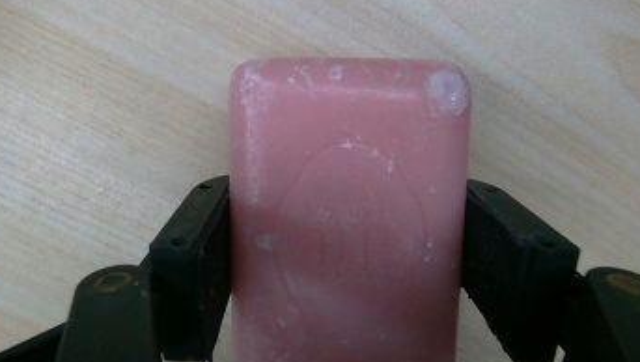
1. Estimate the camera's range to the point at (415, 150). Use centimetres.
7.8 cm.
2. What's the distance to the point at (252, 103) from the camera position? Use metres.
0.077 m.
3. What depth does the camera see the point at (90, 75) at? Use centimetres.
10.9 cm.
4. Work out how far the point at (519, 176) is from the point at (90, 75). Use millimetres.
123 mm.
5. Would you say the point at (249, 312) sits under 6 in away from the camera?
Yes.
